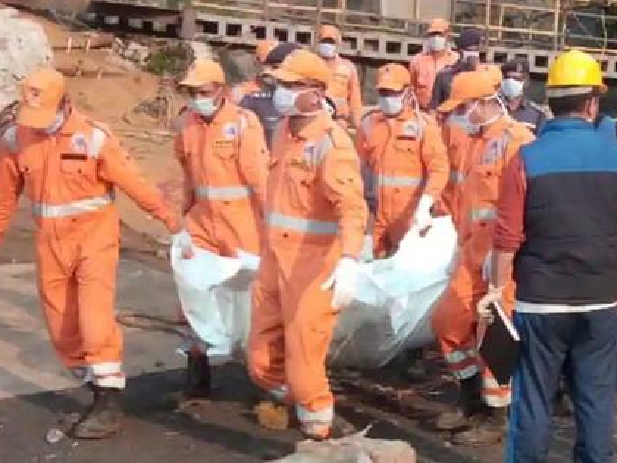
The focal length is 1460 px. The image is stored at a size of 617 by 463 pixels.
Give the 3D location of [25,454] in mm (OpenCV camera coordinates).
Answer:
(-1306, 1032, 6758)

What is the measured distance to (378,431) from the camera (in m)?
7.30

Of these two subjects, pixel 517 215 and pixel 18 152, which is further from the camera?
pixel 18 152

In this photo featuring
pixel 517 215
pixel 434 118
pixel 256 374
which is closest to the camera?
pixel 517 215

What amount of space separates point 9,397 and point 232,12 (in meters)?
11.9

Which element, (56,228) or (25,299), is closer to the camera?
(56,228)

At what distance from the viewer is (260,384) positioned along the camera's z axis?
22.3ft

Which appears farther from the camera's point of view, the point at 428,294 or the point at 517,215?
the point at 428,294

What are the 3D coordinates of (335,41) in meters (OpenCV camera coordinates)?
(0.24, -1.67, 12.92)

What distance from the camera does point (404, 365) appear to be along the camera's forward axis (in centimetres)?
838

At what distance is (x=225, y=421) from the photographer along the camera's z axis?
7402 mm

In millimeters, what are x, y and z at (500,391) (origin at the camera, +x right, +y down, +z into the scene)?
(926, 773, 7063)

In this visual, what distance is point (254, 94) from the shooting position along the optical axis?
10.0m

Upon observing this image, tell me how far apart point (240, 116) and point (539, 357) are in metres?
2.54

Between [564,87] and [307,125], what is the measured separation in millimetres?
1416

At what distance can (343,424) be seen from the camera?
22.9 ft

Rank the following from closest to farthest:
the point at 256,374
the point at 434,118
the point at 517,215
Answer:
the point at 517,215 → the point at 256,374 → the point at 434,118

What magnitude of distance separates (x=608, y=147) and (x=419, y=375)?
3031mm

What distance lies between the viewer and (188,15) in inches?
713

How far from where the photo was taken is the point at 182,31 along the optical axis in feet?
59.6

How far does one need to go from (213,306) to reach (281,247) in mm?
952

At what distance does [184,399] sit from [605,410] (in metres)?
2.67

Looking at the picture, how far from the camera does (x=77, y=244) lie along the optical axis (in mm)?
6922
